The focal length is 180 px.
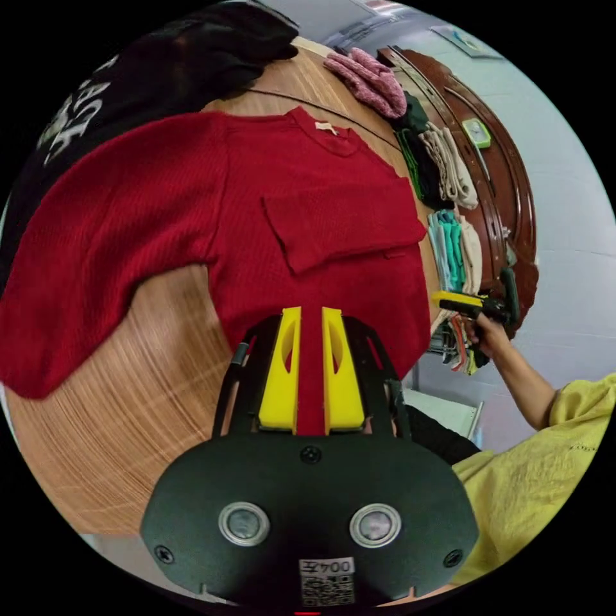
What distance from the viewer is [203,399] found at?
0.180m

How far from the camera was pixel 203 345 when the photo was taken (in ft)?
0.603

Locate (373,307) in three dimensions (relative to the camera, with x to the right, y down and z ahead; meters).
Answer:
(0.123, -0.013, 0.335)

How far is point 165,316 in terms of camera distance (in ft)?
0.523

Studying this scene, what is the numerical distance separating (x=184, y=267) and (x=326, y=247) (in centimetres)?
19.9

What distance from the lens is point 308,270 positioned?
9.94 inches

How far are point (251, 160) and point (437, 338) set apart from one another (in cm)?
121.3

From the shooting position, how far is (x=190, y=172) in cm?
14.3

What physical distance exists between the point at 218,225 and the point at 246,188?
0.066 metres

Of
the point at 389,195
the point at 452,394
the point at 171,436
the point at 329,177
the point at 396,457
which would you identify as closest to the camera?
the point at 396,457

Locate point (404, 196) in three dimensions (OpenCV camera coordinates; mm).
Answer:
(263, -326, 398)

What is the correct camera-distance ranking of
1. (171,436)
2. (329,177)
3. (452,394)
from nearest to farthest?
(171,436)
(329,177)
(452,394)

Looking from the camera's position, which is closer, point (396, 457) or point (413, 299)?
point (396, 457)

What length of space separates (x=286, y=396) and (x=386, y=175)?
1.788 feet

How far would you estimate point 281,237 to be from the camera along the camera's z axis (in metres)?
0.222

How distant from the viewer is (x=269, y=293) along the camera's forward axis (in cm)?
21.9

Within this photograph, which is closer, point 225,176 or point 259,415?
point 259,415

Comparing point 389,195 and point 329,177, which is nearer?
point 329,177

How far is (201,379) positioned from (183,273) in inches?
4.83

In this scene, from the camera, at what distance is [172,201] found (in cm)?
13.8

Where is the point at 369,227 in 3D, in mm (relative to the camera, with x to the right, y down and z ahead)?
(121, -174, 327)

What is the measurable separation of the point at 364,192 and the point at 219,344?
38.2cm

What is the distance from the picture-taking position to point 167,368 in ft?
0.522
